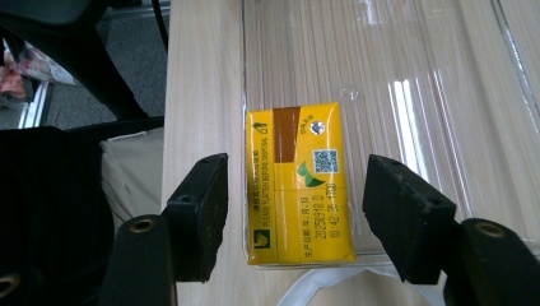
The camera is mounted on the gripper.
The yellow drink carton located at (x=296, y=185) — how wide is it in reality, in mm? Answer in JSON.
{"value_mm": 38}
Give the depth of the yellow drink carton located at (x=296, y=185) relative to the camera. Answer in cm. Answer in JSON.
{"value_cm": 10.7}
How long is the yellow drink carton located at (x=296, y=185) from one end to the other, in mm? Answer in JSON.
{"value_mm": 62}
